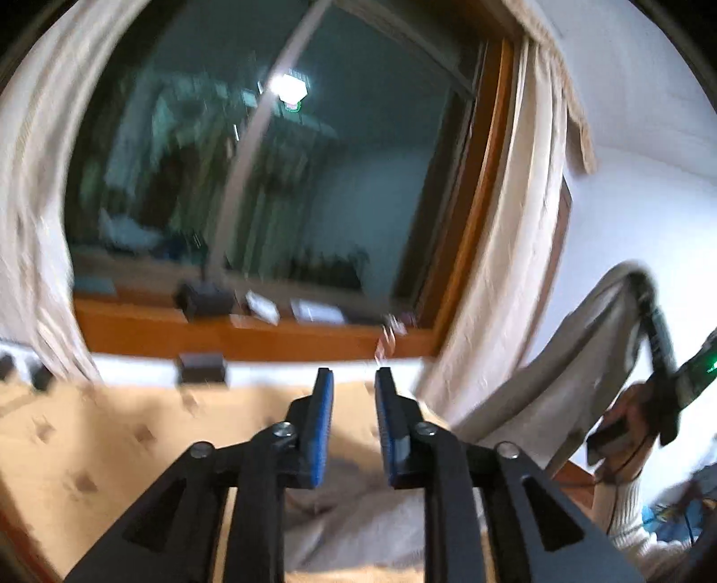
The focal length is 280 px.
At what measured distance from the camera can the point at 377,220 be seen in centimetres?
80.8

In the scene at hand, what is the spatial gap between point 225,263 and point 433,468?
62.0 centimetres

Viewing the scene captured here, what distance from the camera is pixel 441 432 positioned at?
7.4 centimetres

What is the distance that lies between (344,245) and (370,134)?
1.119 ft

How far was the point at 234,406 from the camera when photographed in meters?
0.503

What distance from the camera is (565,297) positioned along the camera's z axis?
1.706 m

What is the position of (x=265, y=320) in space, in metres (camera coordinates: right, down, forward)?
(-0.194, 0.045, 0.583)

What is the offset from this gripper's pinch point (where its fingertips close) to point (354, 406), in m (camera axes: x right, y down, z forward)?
(0.002, 0.232, 0.526)

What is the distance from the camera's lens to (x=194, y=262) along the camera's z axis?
1.864 ft

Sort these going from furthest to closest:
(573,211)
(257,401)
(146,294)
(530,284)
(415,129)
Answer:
1. (573,211)
2. (530,284)
3. (415,129)
4. (257,401)
5. (146,294)

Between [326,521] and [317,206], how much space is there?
26.85 inches

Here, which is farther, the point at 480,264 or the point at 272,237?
the point at 480,264

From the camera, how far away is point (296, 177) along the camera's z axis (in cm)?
62.7

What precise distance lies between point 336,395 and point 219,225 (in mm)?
500

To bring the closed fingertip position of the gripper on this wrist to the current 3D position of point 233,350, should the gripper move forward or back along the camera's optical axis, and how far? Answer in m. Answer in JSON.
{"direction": "forward", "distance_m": 0.413}

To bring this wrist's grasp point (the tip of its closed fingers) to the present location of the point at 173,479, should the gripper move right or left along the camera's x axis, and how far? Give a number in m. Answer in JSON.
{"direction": "left", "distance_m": 0.049}

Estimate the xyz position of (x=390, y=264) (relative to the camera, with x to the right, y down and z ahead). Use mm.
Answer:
(121, -118, 895)

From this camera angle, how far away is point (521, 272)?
83.2cm

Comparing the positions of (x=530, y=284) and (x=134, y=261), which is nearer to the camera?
(x=134, y=261)

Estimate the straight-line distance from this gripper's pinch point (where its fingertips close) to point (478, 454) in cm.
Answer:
7.5

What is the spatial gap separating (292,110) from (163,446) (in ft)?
2.492

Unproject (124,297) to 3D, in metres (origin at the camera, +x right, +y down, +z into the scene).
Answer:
(-0.464, -0.006, 0.413)

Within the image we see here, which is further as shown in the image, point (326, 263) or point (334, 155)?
point (326, 263)

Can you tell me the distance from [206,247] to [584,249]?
7.947ft

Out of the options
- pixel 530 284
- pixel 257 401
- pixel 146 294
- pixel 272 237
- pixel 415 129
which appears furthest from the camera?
pixel 530 284

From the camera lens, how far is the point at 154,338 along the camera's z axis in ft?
1.426

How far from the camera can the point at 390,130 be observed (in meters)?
0.715
